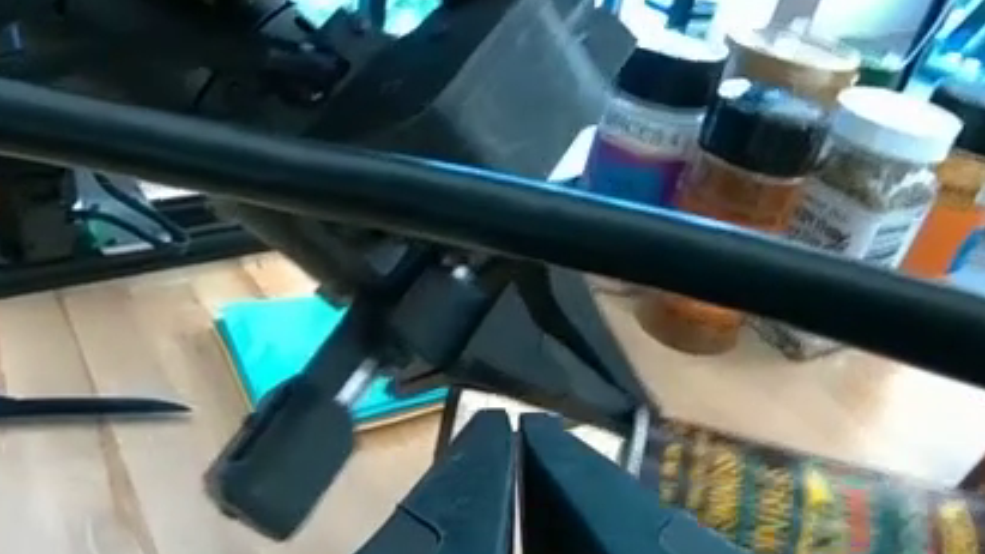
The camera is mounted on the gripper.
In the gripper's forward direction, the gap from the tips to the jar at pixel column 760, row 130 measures 191 mm.
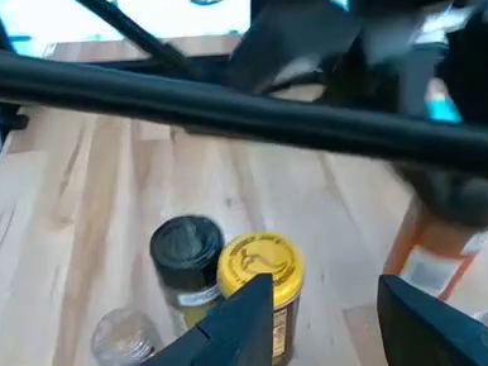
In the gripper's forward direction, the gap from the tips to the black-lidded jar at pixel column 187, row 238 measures 130 mm.
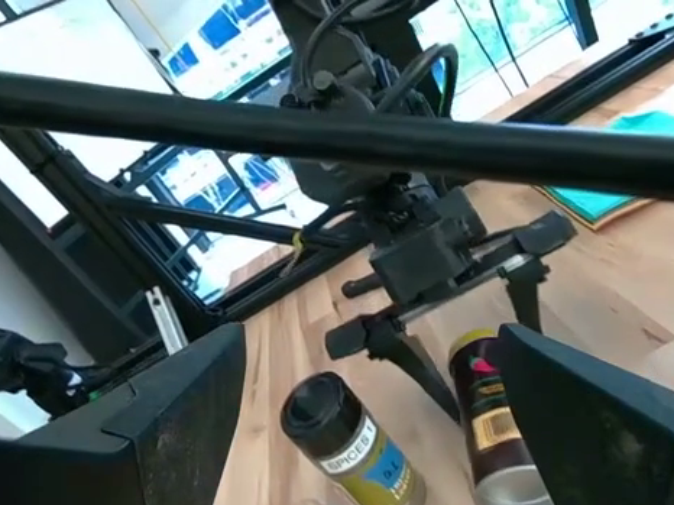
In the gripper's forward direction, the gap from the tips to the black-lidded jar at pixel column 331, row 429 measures 104 mm.
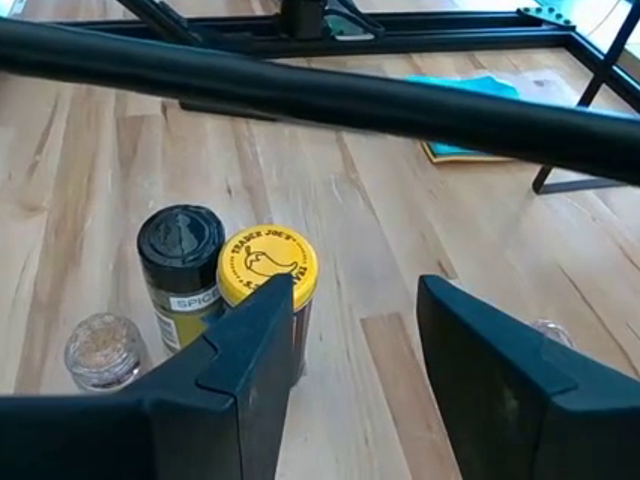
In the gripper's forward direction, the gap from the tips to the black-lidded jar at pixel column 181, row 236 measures 130 mm.
